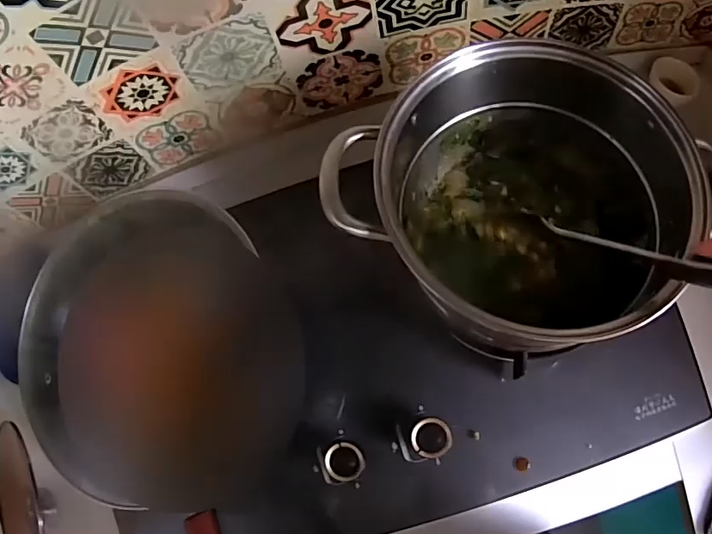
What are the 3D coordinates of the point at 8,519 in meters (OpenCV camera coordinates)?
(-0.514, 0.328, 0.573)

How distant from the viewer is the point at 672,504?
0.48m

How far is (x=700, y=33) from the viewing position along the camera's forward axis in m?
0.58

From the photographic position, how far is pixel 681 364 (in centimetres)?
51.9

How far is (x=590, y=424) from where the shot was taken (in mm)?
521

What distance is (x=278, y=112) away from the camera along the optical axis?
62.0cm

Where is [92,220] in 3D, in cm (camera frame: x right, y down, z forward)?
(-30.6, -6.1, 55.8)

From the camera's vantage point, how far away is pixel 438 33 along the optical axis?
55.3 centimetres

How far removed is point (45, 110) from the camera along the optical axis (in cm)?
47.7

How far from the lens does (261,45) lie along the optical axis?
51.0 centimetres

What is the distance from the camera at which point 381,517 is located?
568mm

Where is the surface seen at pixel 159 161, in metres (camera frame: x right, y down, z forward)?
(-0.251, -0.137, 0.634)
